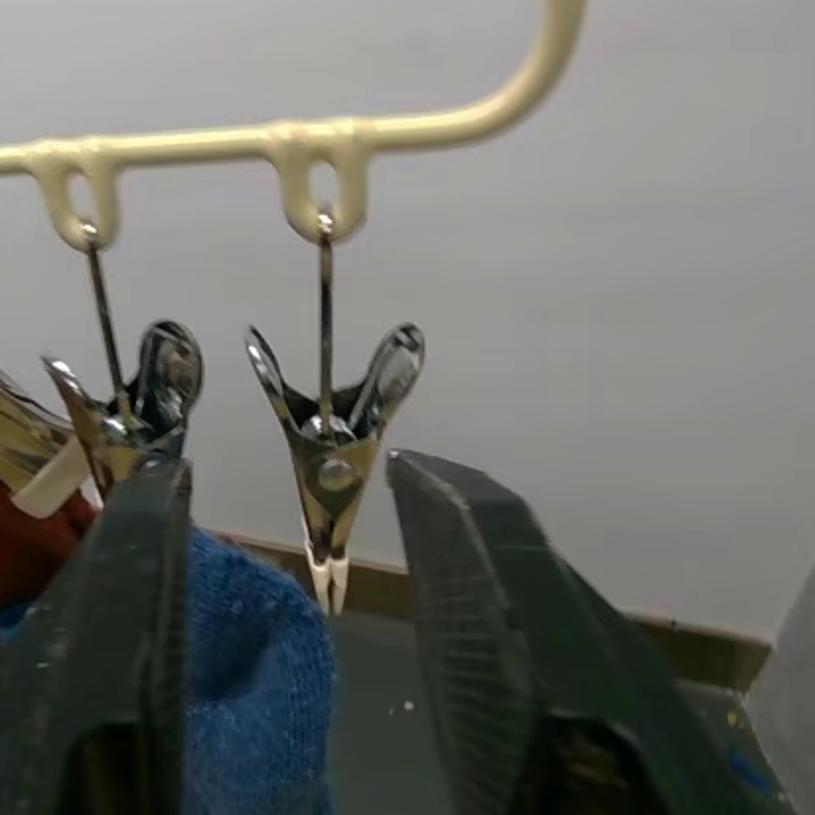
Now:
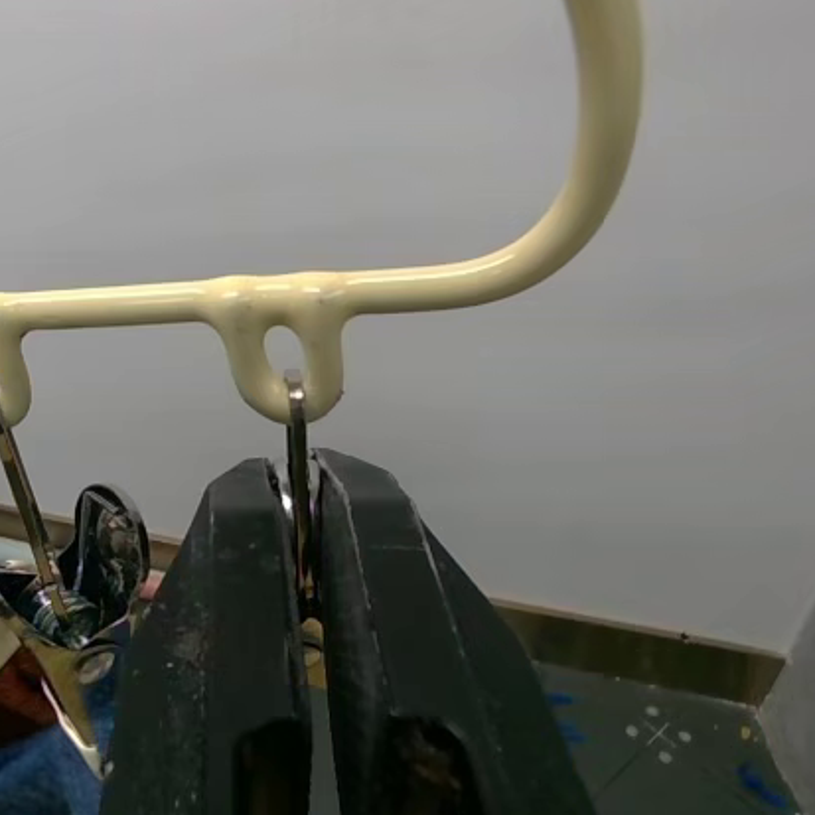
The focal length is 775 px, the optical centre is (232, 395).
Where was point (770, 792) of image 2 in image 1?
[755, 775]
